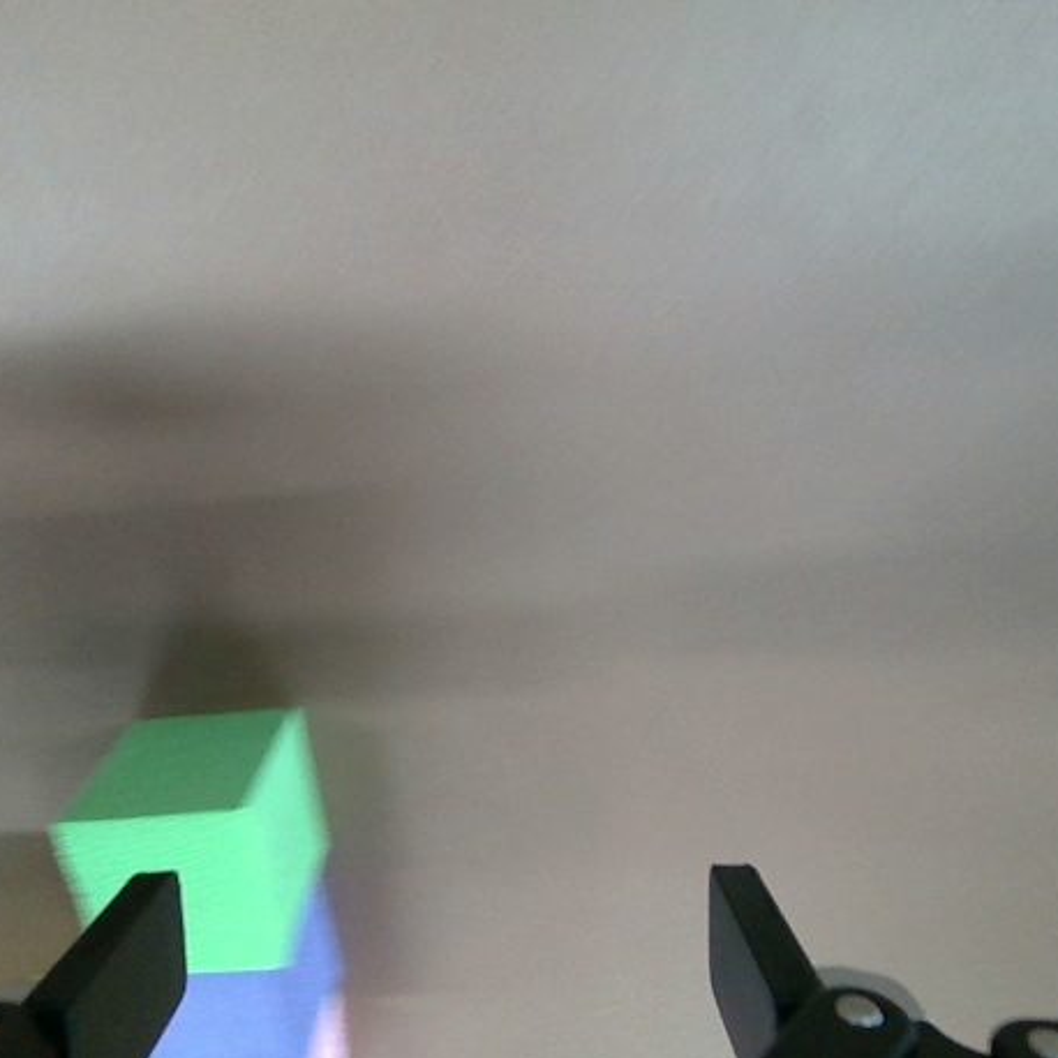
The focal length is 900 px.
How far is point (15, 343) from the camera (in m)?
0.27
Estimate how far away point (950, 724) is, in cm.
31.0
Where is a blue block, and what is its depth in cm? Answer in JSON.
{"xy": [232, 1049], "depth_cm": 29.2}
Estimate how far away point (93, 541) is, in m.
0.29
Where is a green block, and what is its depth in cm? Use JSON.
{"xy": [211, 798], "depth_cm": 25.3}
